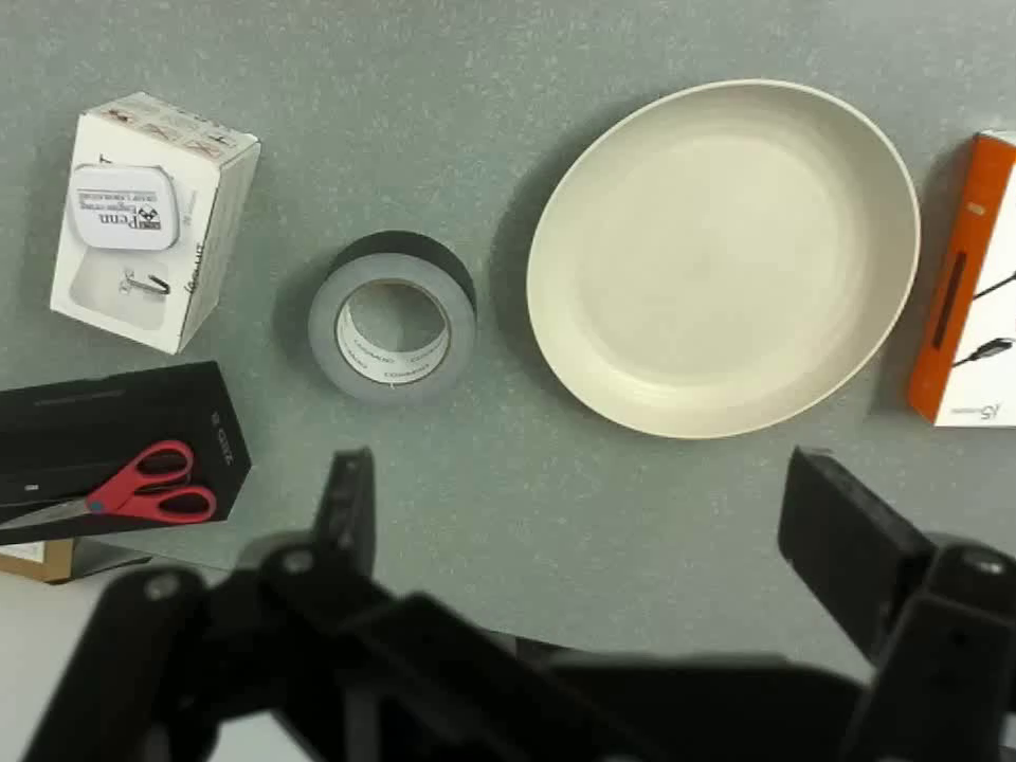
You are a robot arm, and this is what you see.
(1) Which of the tape at pixel [396, 257] or the plate at pixel [725, 245] would a compact lightbox less easily hold for photographing?
Solution: the plate
(2) Suppose the right side of the image were blacked out. Would the plate at pixel [725, 245] be hidden?
Solution: yes
